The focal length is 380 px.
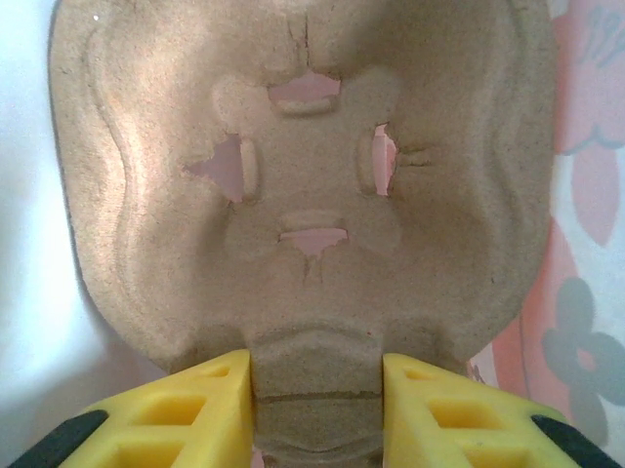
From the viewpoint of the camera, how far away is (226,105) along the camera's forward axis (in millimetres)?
99

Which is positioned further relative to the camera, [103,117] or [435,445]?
[103,117]

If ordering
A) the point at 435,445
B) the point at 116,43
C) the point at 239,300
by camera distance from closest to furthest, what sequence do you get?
1. the point at 435,445
2. the point at 116,43
3. the point at 239,300

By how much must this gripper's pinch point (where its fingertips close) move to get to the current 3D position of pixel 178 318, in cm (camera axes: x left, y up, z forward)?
(3.4, 1.3, 0.1)

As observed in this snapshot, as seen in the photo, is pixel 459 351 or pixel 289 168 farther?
pixel 289 168

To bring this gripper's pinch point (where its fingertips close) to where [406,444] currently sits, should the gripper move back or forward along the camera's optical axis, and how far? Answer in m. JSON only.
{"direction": "back", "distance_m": 0.029}

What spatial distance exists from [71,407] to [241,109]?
0.084 metres

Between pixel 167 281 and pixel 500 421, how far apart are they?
3.08 inches

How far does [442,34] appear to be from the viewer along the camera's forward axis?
0.080 metres

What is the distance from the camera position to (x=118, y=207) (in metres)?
0.086

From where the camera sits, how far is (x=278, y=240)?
11.1 centimetres

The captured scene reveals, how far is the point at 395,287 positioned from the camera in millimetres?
96

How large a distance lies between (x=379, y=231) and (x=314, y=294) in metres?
0.028

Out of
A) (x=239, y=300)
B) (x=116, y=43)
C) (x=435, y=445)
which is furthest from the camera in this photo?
(x=239, y=300)

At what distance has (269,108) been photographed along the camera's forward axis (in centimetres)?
10.4

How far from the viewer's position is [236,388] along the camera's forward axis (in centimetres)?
7.2

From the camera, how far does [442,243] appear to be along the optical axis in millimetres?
93

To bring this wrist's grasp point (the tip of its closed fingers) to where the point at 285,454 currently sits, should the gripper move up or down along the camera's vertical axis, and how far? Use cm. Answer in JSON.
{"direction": "down", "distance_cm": 1.8}

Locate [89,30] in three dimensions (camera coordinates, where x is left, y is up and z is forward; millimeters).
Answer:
(45, 41, 76)

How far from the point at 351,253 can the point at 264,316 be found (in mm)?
31

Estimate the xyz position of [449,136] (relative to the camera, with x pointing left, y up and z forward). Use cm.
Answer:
(-3.0, 2.2, 8.4)

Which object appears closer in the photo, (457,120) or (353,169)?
(457,120)

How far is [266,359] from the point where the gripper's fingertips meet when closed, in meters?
0.016

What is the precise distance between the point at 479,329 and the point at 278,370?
45 millimetres

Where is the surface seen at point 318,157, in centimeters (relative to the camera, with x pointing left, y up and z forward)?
(-0.2, 2.2, 10.8)

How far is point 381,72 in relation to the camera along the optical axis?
0.315 feet

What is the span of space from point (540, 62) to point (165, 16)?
7.7 centimetres
